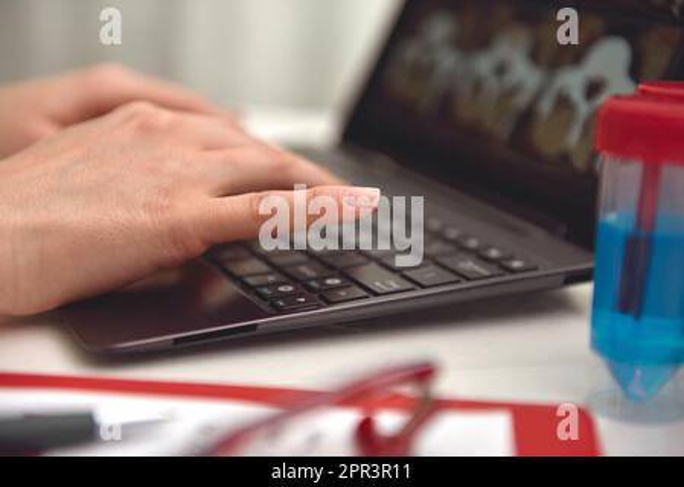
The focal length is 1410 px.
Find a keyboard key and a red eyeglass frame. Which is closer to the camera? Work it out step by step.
Keyboard key: at (378, 279), depth ≈ 51.4 cm
Red eyeglass frame: at (348, 399), depth ≈ 41.9 cm
Depths: 41.9 < 51.4
Closer to the camera: red eyeglass frame
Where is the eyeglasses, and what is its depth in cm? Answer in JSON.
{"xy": [343, 420], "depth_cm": 43.6}
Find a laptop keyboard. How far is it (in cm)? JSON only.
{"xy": [363, 268], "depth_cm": 52.4}
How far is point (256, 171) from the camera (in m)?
0.539
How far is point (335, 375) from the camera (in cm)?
47.5
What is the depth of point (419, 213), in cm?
59.3
